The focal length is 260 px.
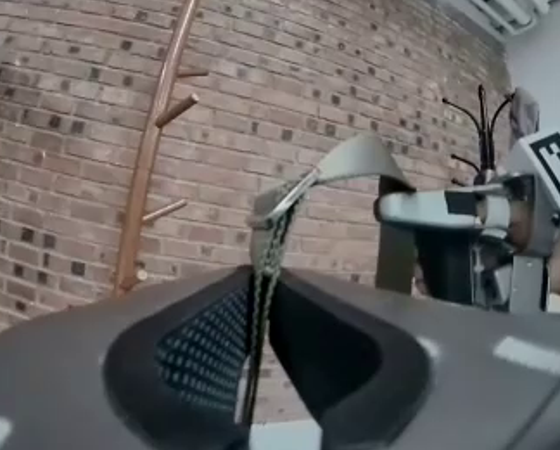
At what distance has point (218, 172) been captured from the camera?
0.77m

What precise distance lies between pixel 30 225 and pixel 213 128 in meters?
0.64

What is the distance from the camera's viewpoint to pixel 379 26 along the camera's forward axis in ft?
3.04

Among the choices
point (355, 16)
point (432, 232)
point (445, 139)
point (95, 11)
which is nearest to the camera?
point (432, 232)

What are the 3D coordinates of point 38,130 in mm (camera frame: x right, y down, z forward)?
(-724, -232, 569)

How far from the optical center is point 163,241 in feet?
2.45

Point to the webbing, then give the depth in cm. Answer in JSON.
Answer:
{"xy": [261, 298], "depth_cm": 11.1}

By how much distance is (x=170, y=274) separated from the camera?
76.6 cm

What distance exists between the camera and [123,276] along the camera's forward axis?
41.4 centimetres

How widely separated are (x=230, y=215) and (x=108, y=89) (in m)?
0.55

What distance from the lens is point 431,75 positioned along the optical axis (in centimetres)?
106.2

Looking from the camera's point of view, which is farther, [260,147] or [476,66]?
[476,66]

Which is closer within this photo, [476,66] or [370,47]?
[370,47]

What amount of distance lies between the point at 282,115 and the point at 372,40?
59.6 cm

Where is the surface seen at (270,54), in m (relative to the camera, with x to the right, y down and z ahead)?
(-0.030, -0.586, 0.773)

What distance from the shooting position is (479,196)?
0.18m

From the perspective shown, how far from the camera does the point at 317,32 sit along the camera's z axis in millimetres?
824

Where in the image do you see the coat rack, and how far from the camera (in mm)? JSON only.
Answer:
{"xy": [151, 135], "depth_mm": 398}

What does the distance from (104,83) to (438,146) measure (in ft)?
4.57
